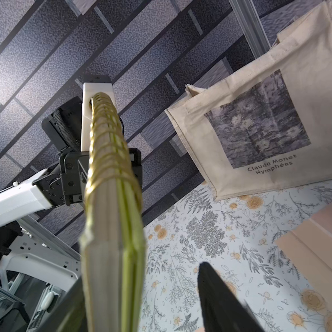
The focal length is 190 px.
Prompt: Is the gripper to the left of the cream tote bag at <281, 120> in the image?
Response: Yes

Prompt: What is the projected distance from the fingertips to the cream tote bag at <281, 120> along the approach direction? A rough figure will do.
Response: The cream tote bag at <281, 120>: 33 centimetres.

